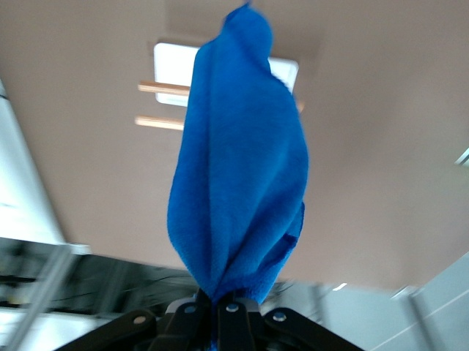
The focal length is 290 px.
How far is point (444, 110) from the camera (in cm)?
52.5
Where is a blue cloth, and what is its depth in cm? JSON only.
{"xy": [237, 208], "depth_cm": 13.8}
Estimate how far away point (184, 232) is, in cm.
14.1
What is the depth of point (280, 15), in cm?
43.1
